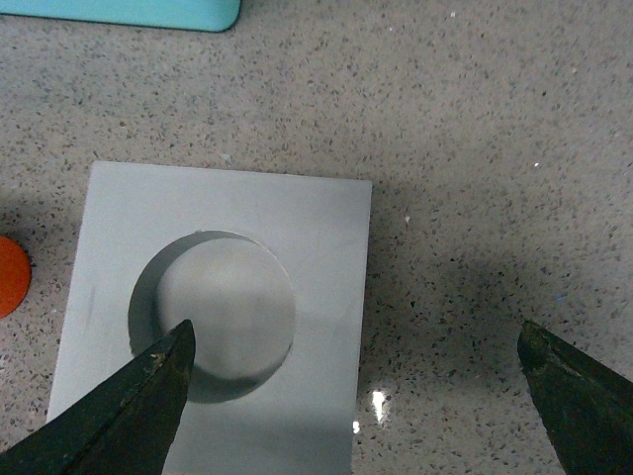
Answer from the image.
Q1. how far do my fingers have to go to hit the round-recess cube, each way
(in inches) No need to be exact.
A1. left: 0; up: 0; forward: 1

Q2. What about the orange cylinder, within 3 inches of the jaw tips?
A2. No

